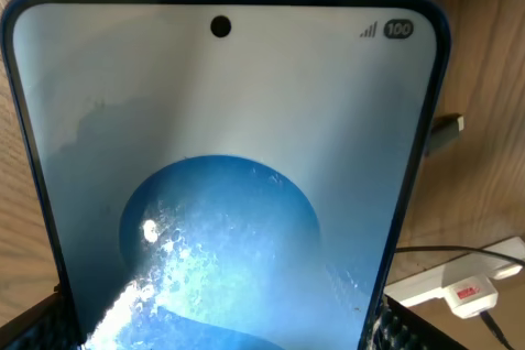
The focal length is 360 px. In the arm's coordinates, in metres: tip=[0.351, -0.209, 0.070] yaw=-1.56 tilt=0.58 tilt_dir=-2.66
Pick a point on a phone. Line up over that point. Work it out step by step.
Phone: at (226, 109)
Going straight down, the gripper lands at: (219, 313)
Gap right in the picture ≈ 0.008 m
Gap up in the picture ≈ 0.052 m
Picture right, in the arm's axes = (cos(yaw), sin(yaw)) = (cos(-1.56), sin(-1.56)) = (0.011, -1.000)
Picture up, in the arm's axes = (-sin(yaw), cos(yaw)) = (1.000, 0.011)
Move = gap right · picture right + gap up · picture up = 0.008 · (0.011, -1.000) + 0.052 · (1.000, 0.011) = (0.052, -0.007) m
New position = tip + move = (0.351, -0.209) + (0.052, -0.007) = (0.403, -0.216) m
Distance to move = √(0.052² + (-0.007)²) = 0.052 m
Already lined up (within 0.02 m)? 0.052 ≥ 0.02, so no
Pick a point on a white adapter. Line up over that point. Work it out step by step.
White adapter: at (456, 282)
Going straight down, the gripper lands at: (219, 313)
Gap right in the picture ≈ 0.291 m
Gap up in the picture ≈ -0.294 m (measured in the arm's xy plane; from this camera angle, the point appears above the landing spot)
Picture right, in the arm's axes = (cos(yaw), sin(yaw)) = (cos(-1.56), sin(-1.56)) = (0.011, -1.000)
Picture up, in the arm's axes = (-sin(yaw), cos(yaw)) = (1.000, 0.011)
Move = gap right · picture right + gap up · picture up = 0.291 · (0.011, -1.000) + (-0.294) · (1.000, 0.011) = (-0.291, -0.294) m
New position = tip + move = (0.351, -0.209) + (-0.291, -0.294) = (0.060, -0.503) m
Distance to move = √((-0.291)² + (-0.294)²) = 0.414 m
Already lined up (within 0.02 m)? 0.414 ≥ 0.02, so no
